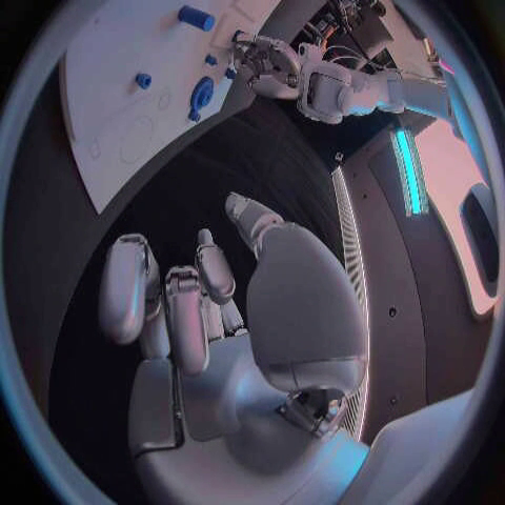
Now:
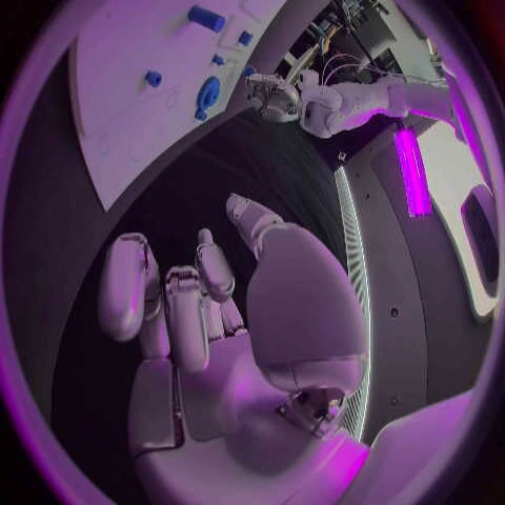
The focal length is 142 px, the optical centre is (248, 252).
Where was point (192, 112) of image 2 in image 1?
[185, 112]
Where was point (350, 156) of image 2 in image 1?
[348, 156]
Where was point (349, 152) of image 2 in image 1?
[346, 152]
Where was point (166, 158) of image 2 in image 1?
[160, 160]
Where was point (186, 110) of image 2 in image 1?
[179, 111]
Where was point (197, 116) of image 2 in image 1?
[190, 117]
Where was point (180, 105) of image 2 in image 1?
[173, 106]
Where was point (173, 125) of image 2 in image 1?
[166, 127]
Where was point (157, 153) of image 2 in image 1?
[150, 154]
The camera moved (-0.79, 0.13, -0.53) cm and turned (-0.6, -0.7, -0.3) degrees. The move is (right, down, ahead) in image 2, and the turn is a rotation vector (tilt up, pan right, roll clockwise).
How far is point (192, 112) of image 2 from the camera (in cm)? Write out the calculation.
In image 1: (185, 112)
Lens distortion: too large to triangulate
Estimated depth ~ 21.6 cm
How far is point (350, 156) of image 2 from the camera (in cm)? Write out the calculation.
In image 1: (348, 156)
Lens distortion: too large to triangulate
Estimated depth ~ 227.5 cm
